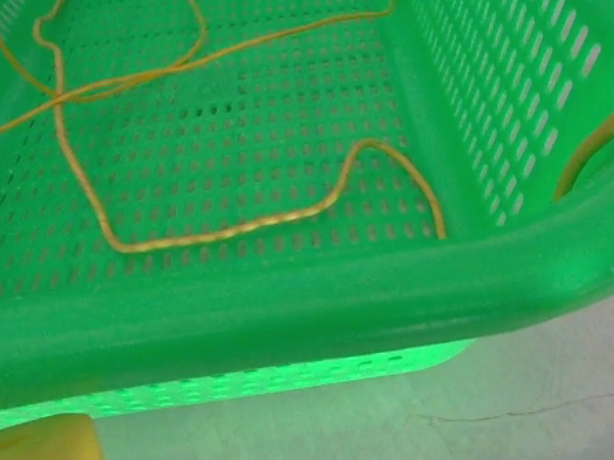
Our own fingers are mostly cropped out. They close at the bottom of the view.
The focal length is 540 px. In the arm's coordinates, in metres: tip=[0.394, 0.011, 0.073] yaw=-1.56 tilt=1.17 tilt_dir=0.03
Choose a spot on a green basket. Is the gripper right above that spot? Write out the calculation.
Green basket: pixel (341, 304)
Spot straight below the gripper: (369, 440)
Offset right in the image ~ -0.002 m
Offset up in the image ~ 0.006 m
Image right, in the arm's axes = (cos(yaw), sin(yaw)) = (cos(-1.56), sin(-1.56)) = (0.011, -1.000)
Image up, in the arm's axes = (-sin(yaw), cos(yaw)) = (1.000, 0.011)
Move = offset right * image right + offset up * image up = -0.002 * (0.011, -1.000) + 0.006 * (1.000, 0.011) = (0.006, 0.002) m
New position = tip + move = (0.394, 0.011) + (0.006, 0.002) = (0.400, 0.013) m
Length of the move = sqrt(0.006**2 + 0.002**2) = 0.006 m
Lined up (within 0.02 m)? 0.006 < 0.02, so yes
